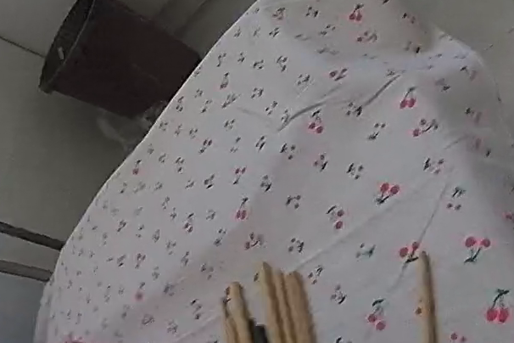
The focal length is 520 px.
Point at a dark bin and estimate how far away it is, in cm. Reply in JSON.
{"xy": [108, 58], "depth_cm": 98.2}
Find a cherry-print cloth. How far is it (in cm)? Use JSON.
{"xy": [334, 143], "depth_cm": 37.0}
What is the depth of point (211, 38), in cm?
115.7
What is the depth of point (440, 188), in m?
0.295
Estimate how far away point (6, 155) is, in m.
1.008
